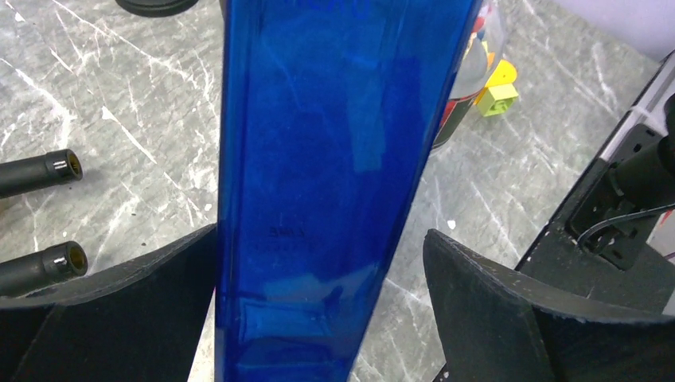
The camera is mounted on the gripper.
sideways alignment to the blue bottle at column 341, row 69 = 0.7 cm right
